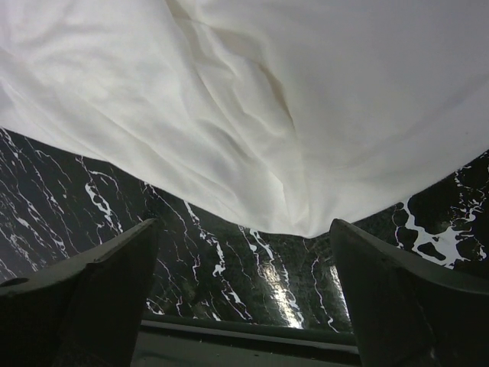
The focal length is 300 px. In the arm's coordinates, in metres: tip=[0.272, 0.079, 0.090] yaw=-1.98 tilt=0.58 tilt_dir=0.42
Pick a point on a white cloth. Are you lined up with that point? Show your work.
White cloth: at (287, 116)
Spot straight below the gripper: (290, 170)
Gap right in the picture ≈ -0.005 m
Gap up in the picture ≈ 0.035 m
Picture right, in the arm's axes = (cos(yaw), sin(yaw)) = (cos(-1.98), sin(-1.98)) = (-0.398, -0.917)
Picture up, in the arm's axes = (-sin(yaw), cos(yaw)) = (0.917, -0.398)
Move = gap right * picture right + gap up * picture up = -0.005 * (-0.398, -0.917) + 0.035 * (0.917, -0.398) = (0.034, -0.009) m
Goal = tip + move = (0.272, 0.079) + (0.034, -0.009) = (0.306, 0.070) m
Length of the move = sqrt(0.034^2 + (-0.009)^2) = 0.035 m
Lined up (within 0.02 m)? 0.035 >= 0.02, so no
